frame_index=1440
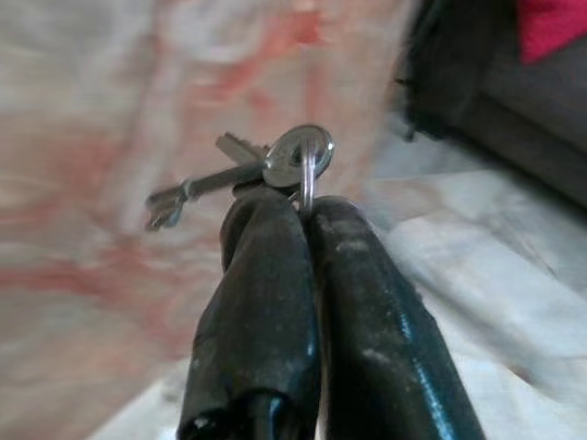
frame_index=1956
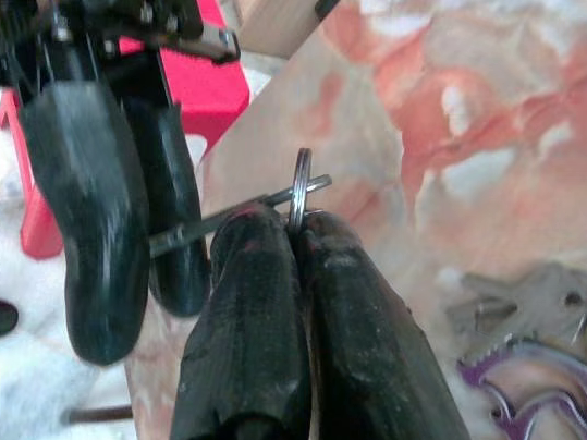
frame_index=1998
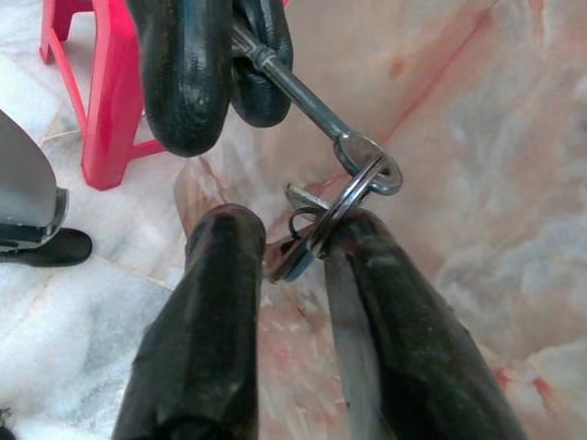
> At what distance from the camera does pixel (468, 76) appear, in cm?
22.4 centimetres
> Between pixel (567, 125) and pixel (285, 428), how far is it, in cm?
43.3 centimetres
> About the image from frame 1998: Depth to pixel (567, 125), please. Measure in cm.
19.2 centimetres
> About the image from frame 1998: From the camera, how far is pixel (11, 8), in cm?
88.6 centimetres
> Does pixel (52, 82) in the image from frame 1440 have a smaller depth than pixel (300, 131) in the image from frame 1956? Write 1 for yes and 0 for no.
1
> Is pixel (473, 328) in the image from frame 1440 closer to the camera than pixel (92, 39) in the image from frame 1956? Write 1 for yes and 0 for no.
0
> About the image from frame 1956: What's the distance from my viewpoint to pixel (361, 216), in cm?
25.9 centimetres
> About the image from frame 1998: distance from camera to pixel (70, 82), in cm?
76.1 centimetres
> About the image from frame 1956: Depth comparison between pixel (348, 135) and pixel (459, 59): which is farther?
Pixel (348, 135)
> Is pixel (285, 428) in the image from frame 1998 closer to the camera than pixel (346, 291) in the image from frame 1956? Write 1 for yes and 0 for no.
0
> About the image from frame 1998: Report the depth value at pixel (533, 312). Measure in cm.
22.5 centimetres
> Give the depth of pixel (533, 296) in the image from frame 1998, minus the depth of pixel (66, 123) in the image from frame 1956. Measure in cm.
12.0 centimetres
